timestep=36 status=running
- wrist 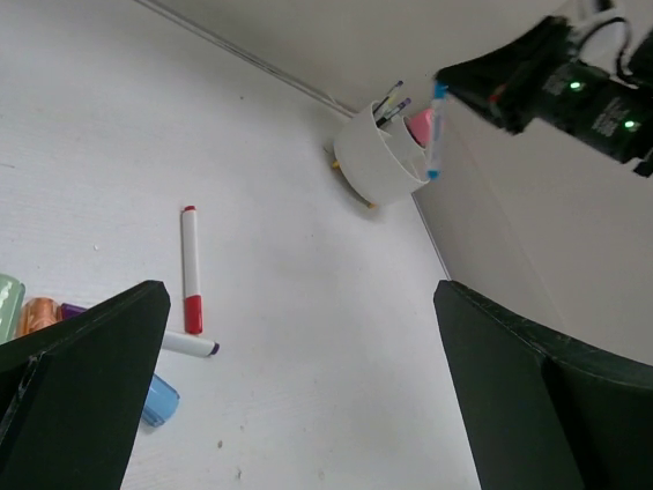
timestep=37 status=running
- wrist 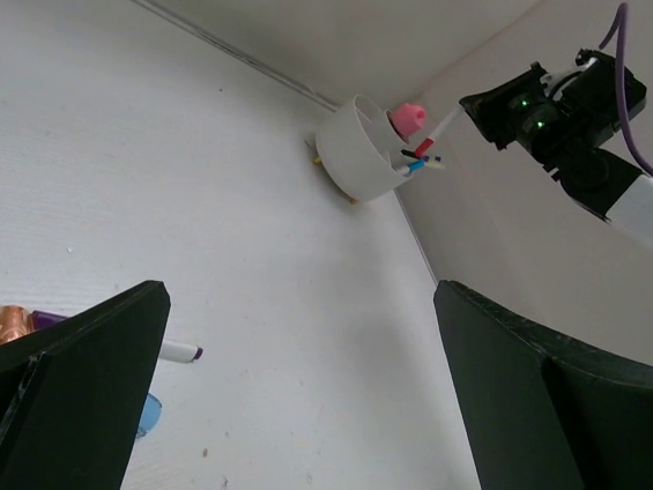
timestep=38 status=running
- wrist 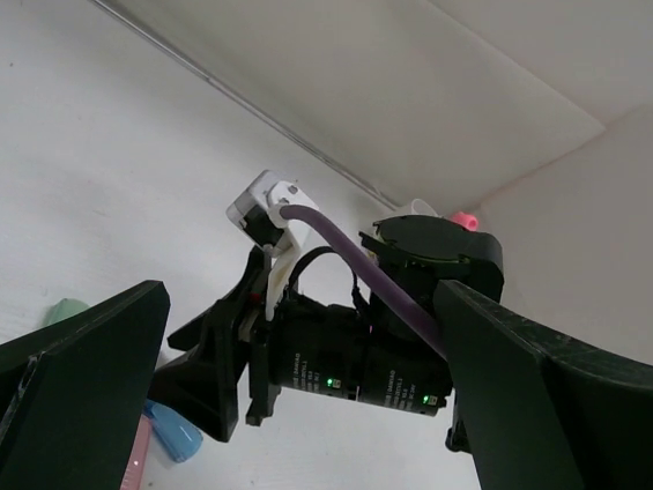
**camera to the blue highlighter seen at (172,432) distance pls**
323 millimetres

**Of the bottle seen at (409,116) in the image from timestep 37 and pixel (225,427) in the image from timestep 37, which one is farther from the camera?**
the bottle seen at (409,116) in the image from timestep 37

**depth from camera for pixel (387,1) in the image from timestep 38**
582 millimetres

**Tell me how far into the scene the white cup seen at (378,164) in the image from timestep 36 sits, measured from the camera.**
641 millimetres

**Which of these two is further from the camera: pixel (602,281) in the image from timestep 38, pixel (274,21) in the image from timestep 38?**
pixel (602,281) in the image from timestep 38

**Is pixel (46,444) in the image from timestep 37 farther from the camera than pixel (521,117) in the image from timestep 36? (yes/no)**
no

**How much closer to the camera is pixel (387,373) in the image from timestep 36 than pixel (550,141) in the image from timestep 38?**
321 millimetres

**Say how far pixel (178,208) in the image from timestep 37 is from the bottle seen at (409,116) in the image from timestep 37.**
370 millimetres

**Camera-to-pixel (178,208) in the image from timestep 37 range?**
410 millimetres

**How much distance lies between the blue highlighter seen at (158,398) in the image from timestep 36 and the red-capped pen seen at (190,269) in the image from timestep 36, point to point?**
117 millimetres

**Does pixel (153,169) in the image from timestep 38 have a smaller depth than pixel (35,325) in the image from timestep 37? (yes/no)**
no

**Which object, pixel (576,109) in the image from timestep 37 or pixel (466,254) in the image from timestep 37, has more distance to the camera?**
pixel (466,254) in the image from timestep 37

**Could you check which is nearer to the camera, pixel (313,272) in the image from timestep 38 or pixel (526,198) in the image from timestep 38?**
pixel (313,272) in the image from timestep 38

